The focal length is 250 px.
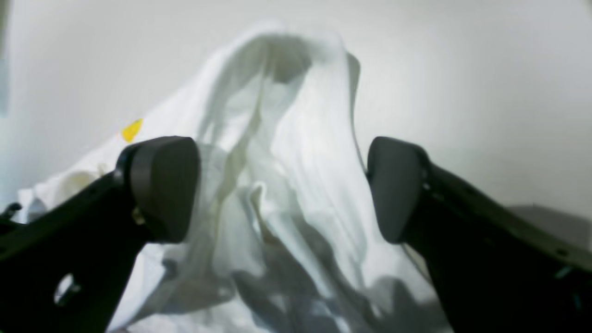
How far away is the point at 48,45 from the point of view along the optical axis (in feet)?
1.009

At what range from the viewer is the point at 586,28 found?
8.5cm

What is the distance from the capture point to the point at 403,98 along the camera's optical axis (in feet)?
0.372

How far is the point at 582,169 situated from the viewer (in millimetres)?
86

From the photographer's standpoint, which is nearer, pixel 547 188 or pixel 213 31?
pixel 547 188

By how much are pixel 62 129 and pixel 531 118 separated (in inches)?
16.24

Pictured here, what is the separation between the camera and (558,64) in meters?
0.088

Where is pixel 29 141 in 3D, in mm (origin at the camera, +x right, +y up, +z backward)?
(-373, 36, -348)

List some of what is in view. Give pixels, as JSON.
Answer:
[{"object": "t-shirt", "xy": [286, 120]}]

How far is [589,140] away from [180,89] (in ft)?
0.696

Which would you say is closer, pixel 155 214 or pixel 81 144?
pixel 155 214

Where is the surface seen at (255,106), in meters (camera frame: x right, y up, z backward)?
(-0.020, 0.029, -0.124)

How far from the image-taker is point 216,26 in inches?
6.61

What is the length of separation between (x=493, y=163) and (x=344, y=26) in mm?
91

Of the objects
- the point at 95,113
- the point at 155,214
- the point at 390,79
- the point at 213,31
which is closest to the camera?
the point at 155,214

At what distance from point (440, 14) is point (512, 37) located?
2.8 centimetres

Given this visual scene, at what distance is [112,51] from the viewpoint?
0.233 m

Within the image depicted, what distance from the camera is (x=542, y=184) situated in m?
0.091
